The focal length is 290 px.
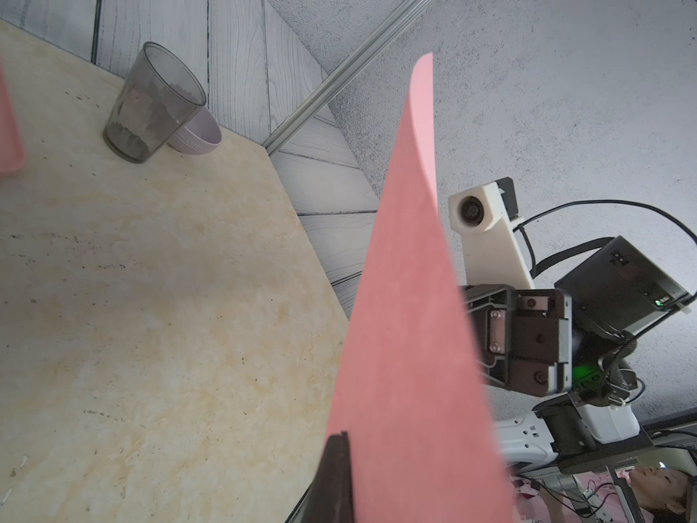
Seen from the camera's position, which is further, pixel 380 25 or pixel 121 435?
pixel 380 25

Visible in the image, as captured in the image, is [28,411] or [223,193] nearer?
[28,411]

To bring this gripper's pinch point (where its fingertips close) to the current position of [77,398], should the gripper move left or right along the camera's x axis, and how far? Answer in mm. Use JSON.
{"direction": "left", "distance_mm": 249}

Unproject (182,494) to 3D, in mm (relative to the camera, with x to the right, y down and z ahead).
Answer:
(-174, 227, 288)

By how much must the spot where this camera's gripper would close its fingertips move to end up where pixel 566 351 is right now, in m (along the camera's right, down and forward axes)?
(0.136, -0.003, 0.089)

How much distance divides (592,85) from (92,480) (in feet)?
3.146

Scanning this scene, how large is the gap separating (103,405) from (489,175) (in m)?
0.773

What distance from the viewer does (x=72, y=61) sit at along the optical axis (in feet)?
1.396

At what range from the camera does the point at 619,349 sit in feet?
0.801

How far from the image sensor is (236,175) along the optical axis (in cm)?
66.0

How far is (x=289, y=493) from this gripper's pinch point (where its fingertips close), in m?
0.398

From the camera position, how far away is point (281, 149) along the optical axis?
2.798 feet

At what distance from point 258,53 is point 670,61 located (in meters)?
0.797

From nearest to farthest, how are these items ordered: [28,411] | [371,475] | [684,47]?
[371,475], [28,411], [684,47]

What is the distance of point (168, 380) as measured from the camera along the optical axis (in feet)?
1.085

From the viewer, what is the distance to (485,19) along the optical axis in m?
0.682

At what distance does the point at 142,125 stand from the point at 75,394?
0.319 meters

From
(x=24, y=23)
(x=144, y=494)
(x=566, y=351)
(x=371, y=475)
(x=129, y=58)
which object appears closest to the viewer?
(x=371, y=475)

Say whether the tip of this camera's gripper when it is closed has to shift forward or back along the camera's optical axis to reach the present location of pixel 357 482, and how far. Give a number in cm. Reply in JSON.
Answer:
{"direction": "back", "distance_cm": 2.4}

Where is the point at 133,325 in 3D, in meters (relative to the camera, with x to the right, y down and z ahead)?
(-0.249, 0.070, 0.329)

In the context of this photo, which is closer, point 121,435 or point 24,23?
point 121,435

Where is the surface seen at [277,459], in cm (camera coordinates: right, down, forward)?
(-10.2, 26.4, 40.3)

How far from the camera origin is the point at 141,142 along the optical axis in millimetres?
413

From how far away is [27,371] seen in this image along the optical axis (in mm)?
239

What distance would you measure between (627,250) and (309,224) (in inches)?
27.89

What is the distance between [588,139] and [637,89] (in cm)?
10.6

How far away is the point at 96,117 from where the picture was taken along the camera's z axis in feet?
1.367
